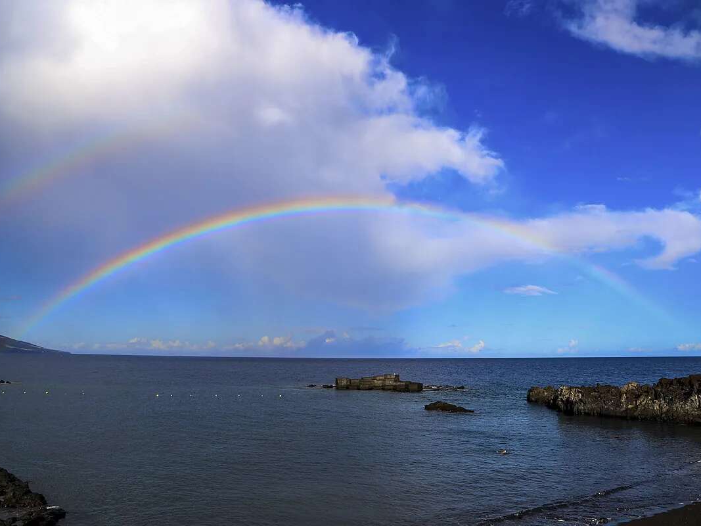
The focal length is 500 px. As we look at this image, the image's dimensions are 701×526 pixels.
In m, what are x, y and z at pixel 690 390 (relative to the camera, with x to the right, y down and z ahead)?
(36.37, 13.62, 53.07)

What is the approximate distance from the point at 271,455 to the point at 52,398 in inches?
2251

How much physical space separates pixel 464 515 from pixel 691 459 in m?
22.2

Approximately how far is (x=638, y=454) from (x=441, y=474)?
1710 centimetres

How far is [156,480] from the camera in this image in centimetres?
2956

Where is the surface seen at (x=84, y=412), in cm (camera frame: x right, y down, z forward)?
(-3210, 1808, 6026)

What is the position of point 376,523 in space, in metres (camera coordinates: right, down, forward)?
(1.15, 11.66, 22.25)

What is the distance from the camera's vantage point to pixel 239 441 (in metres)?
42.2

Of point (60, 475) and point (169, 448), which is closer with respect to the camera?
point (60, 475)

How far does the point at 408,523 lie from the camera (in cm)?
2231

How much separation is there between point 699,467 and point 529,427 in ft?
62.9

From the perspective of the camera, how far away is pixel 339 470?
32.2 meters

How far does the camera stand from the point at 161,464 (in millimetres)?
33769

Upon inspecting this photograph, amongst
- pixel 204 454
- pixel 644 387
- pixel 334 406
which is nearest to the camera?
pixel 204 454

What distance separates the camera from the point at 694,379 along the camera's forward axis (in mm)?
54346

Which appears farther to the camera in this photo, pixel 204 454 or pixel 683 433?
pixel 683 433

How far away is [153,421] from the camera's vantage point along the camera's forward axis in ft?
176

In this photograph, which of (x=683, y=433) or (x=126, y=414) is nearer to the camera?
(x=683, y=433)

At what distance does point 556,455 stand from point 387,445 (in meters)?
12.9

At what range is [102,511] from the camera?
23875mm

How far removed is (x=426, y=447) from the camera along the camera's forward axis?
4018cm

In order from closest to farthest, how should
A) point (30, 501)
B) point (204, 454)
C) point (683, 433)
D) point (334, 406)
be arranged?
point (30, 501) → point (204, 454) → point (683, 433) → point (334, 406)

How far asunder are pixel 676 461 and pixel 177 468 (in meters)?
34.3
